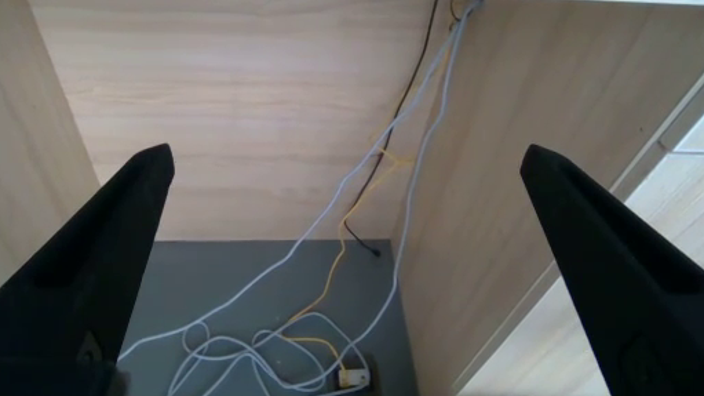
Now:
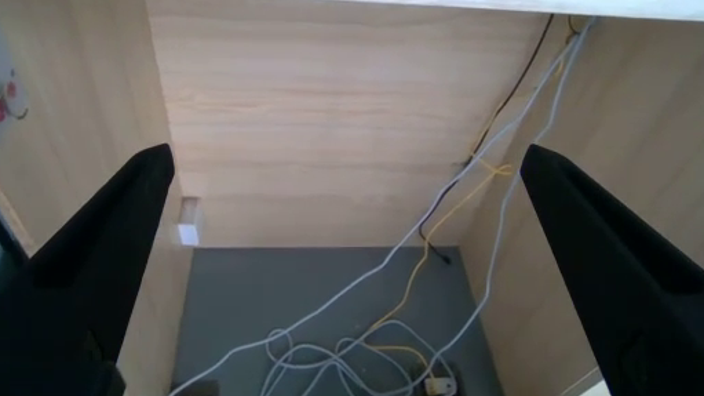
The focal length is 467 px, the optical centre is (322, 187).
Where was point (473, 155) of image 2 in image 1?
[386, 146]
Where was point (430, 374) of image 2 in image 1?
[340, 365]
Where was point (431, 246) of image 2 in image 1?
[357, 239]
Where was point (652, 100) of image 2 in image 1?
[511, 84]
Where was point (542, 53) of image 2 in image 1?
[433, 41]
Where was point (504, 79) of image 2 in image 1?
[402, 68]
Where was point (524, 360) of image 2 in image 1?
[430, 352]
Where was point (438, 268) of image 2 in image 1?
[366, 261]
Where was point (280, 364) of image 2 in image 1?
[194, 356]
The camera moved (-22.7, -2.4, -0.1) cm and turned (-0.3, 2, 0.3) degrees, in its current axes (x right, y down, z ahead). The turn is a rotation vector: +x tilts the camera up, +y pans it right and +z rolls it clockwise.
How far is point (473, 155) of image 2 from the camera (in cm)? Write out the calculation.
In image 1: (386, 146)
Lens distortion: small
Corrected for the turn = (386, 146) rotated by (0.3, -2, -0.3) degrees = (369, 143)
Disparity in x = 369 - 473 = -104 px
Pixels from centre = 369 - 322 = 47 px
Depth = (focal length * move right - pixels from centre * move ahead) / disparity = (467 * (-22.7) - 47 * (-0.1)) / (-104) = (-10600.9 - (-4.7)) / (-104) = -10596.2 / (-104) = 101.9 cm
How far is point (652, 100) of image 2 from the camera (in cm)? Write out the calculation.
In image 1: (511, 84)
Lens distortion: small
Corrected for the turn = (511, 84) rotated by (0.3, -2, -0.3) degrees = (492, 82)
Disparity in x = 492 - 652 = -160 px
Pixels from centre = 492 - 322 = 170 px
Depth = (focal length * move right - pixels from centre * move ahead) / disparity = (467 * (-22.7) - 170 * (-0.1)) / (-160) = (-10600.9 - (-17)) / (-160) = -10583.9 / (-160) = 66.1 cm
